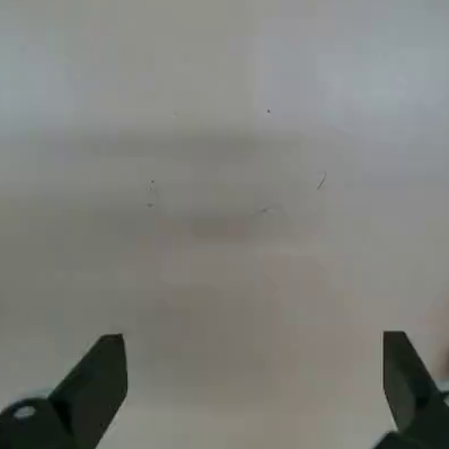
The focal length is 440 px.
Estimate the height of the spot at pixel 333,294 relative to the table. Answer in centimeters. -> 0.0 cm
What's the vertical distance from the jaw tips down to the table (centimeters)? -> 34.3 cm
